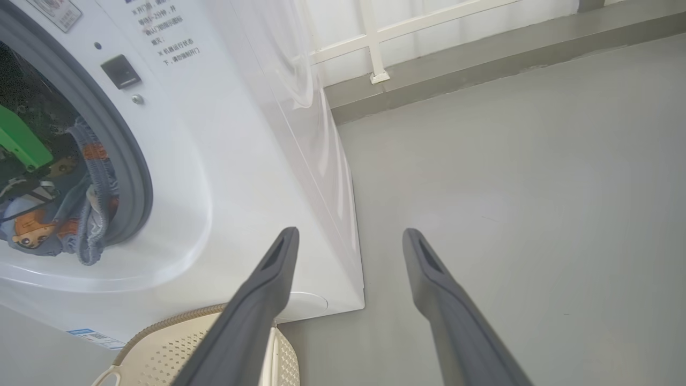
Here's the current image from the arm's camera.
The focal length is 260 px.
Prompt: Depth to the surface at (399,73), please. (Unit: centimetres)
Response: About 103.1cm.

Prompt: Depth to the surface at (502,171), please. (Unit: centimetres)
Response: About 61.7cm.

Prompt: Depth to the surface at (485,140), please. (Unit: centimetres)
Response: About 71.3cm.

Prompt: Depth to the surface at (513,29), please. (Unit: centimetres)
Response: About 102.8cm.

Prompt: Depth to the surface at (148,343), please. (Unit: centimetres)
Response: About 43.0cm.

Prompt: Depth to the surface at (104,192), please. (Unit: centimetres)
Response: About 28.5cm.

